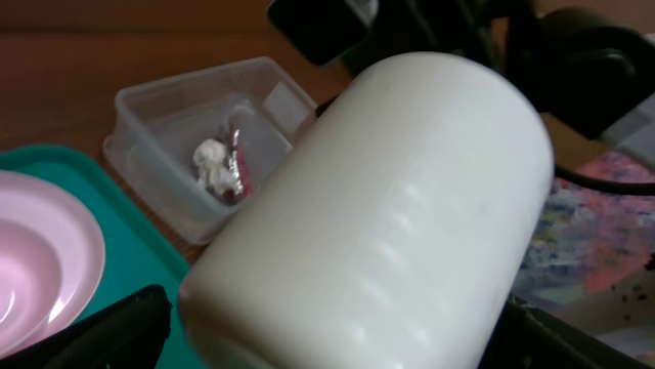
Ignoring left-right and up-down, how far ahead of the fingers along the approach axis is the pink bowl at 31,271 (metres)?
0.168 metres
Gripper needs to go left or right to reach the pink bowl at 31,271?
left
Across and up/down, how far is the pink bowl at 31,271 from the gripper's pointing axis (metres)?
0.276 metres to the left; 0.134 metres down
